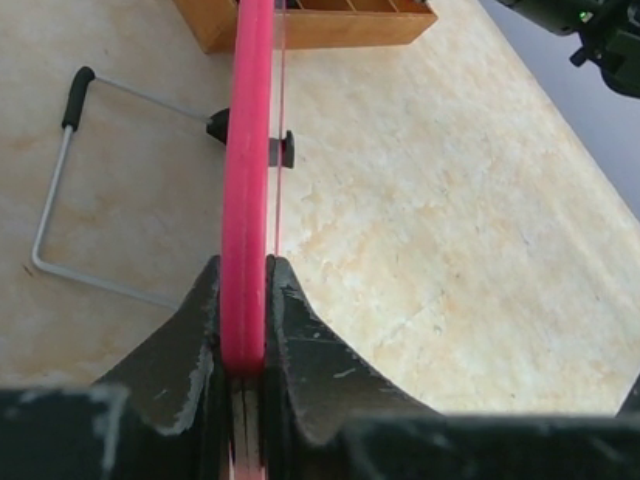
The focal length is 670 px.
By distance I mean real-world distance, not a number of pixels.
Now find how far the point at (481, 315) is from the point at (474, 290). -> 2.5 centimetres
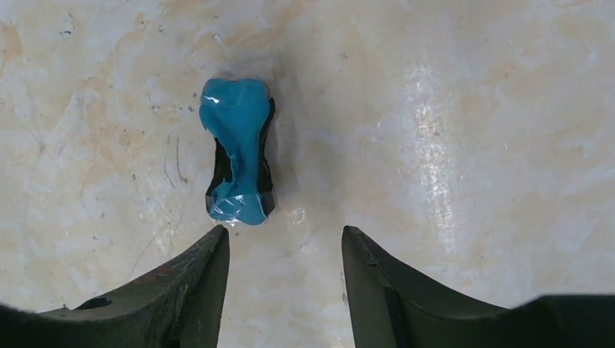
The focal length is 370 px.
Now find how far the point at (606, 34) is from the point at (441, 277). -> 14.7 centimetres
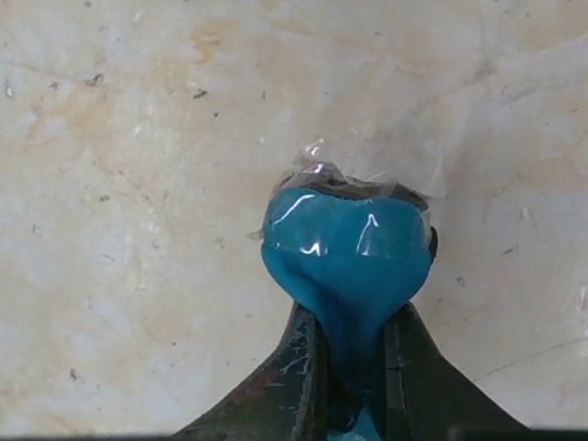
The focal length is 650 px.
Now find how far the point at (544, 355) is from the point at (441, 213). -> 5.3 centimetres
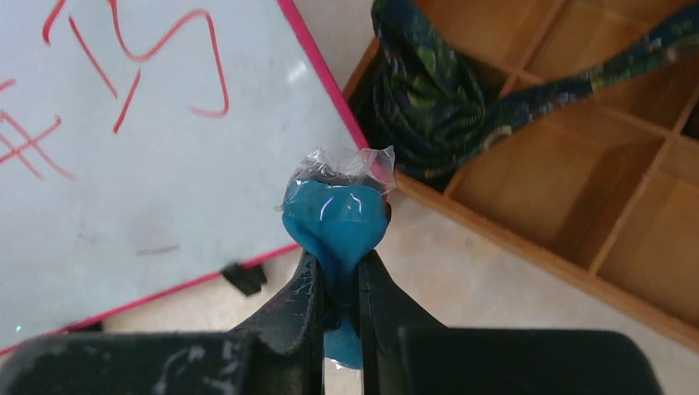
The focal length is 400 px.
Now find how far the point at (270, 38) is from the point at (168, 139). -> 7.6 centimetres
